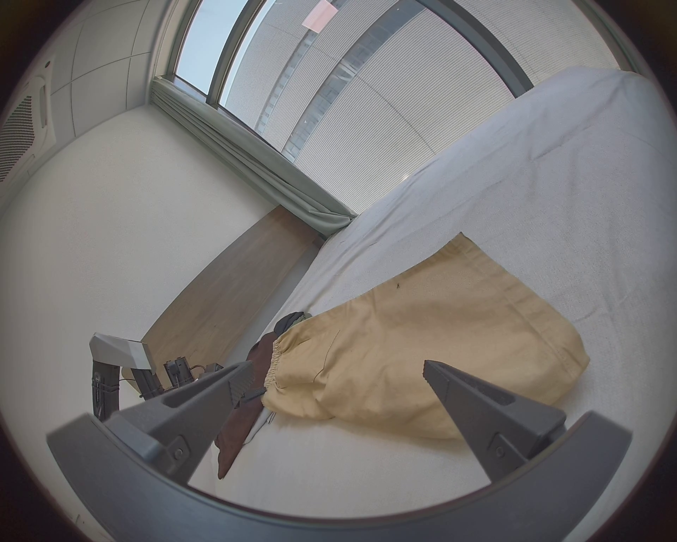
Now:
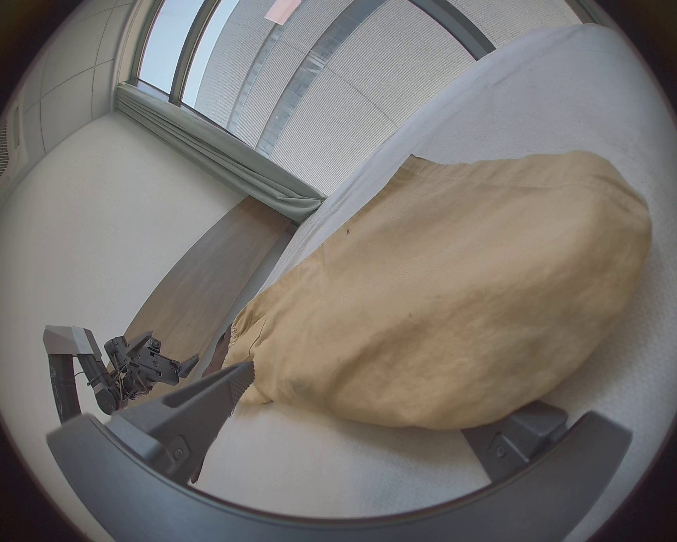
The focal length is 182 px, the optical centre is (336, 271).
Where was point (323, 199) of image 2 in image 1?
[352, 217]
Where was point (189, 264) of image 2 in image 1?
[220, 268]
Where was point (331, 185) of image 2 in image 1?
[360, 202]
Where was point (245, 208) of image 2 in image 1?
[275, 217]
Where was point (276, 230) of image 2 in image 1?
[304, 241]
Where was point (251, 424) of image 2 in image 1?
[306, 434]
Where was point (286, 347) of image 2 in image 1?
[364, 388]
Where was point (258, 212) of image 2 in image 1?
[288, 222]
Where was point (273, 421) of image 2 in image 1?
[334, 434]
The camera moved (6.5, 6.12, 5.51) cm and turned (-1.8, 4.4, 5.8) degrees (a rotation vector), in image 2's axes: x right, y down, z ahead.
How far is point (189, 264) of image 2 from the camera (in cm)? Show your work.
Match in image 1: (220, 268)
Lens distortion: too large to triangulate
Depth: about 83.1 cm
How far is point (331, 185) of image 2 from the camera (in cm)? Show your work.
Match in image 1: (360, 202)
Lens distortion: small
Without the rotation = (360, 202) rotated by (1.8, -4.4, -5.8) degrees = (339, 194)
Parallax in y = 194 - 185 = 9 px, too small to triangulate
Depth: about 116.6 cm
